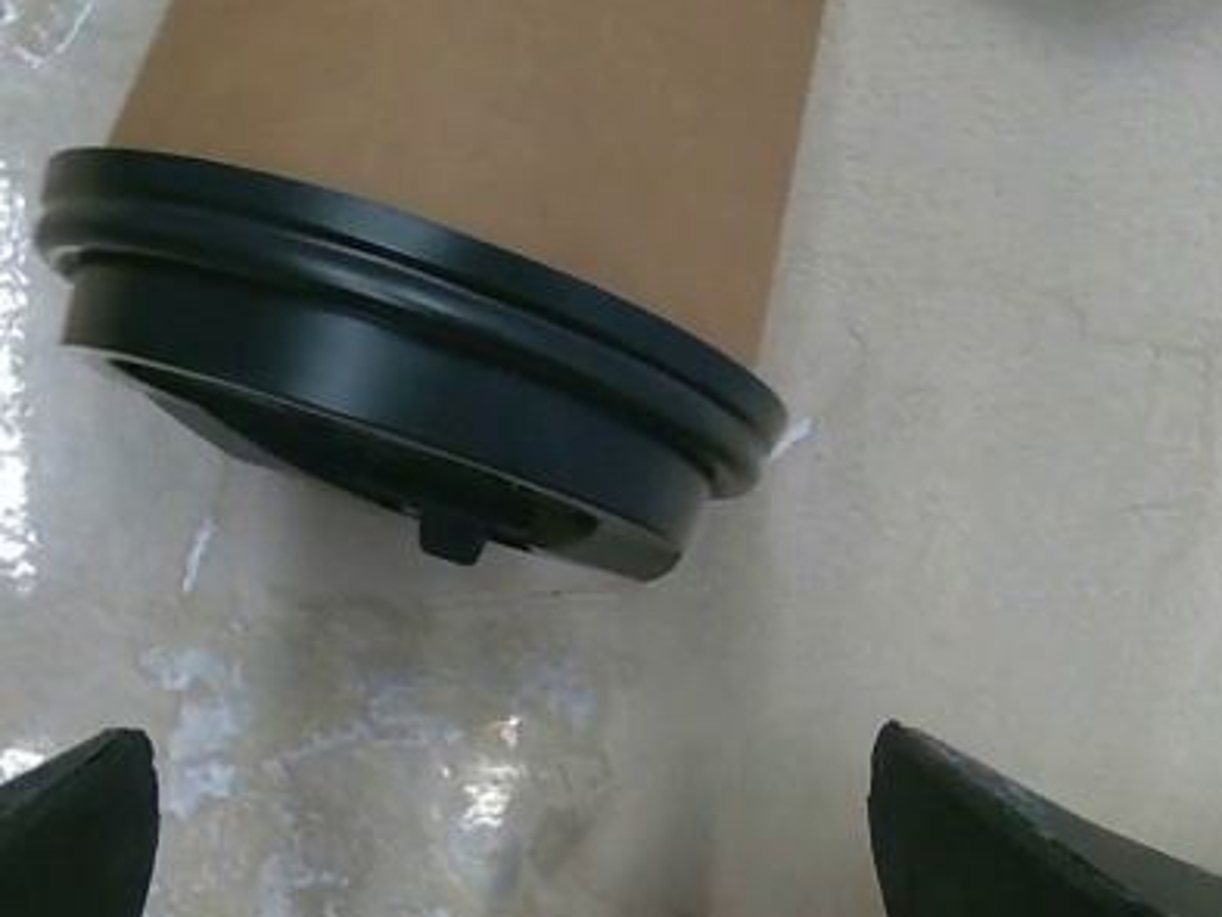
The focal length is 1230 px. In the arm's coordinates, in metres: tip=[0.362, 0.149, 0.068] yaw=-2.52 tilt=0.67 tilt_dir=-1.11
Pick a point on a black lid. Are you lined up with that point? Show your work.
Black lid: pixel (349, 343)
Going straight down, the gripper lands at: (469, 641)
Error right in the picture ≈ -0.017 m
Error up in the picture ≈ 0.049 m
Picture right, in the arm's axes = (cos(yaw), sin(yaw)) = (cos(-2.52), sin(-2.52)) = (-0.813, -0.582)
Picture up, in the arm's axes = (-sin(yaw), cos(yaw)) = (0.582, -0.813)
Move = error right × picture right + error up × picture up = -0.017 × (-0.813, -0.582) + 0.049 × (0.582, -0.813) = (0.042, -0.030) m
New position = tip + move = (0.362, 0.149) + (0.042, -0.030) = (0.404, 0.119) m
Distance to move = √(0.042² + (-0.030)²) = 0.052 m
Lined up (within 0.02 m)? 0.052 ≥ 0.02, so no
